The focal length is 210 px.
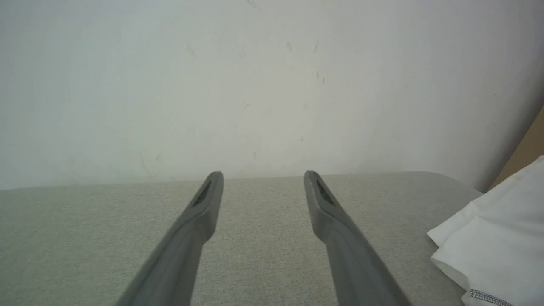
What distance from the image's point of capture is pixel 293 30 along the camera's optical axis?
1.437 feet

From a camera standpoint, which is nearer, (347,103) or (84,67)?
(84,67)

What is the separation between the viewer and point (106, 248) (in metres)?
0.229

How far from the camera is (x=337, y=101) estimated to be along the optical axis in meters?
0.543

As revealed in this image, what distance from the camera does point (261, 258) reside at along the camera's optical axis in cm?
23.8

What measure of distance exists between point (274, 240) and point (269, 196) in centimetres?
10.3

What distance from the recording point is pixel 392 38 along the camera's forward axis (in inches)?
19.61

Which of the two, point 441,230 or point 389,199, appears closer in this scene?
point 441,230

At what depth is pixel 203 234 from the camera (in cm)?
7.8

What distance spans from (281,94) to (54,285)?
0.469m

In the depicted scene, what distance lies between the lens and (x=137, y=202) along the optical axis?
31.8 centimetres

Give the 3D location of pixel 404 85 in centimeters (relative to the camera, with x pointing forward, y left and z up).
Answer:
(57.0, -37.4, 17.5)

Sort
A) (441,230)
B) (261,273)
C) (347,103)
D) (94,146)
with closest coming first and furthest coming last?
(261,273)
(441,230)
(94,146)
(347,103)

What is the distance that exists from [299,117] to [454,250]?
38.9 cm

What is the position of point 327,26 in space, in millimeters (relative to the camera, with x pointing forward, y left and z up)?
(451, -125, 265)

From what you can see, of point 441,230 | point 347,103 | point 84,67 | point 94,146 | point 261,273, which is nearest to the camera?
point 261,273

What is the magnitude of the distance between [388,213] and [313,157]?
28.8cm

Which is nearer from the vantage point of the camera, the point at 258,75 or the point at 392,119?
the point at 258,75

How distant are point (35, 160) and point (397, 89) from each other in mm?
898

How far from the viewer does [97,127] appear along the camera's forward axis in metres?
0.434

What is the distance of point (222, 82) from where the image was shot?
0.453 m

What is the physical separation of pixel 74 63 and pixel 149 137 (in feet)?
0.622

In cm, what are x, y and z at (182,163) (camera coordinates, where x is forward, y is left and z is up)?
(51.9, 21.7, -3.8)
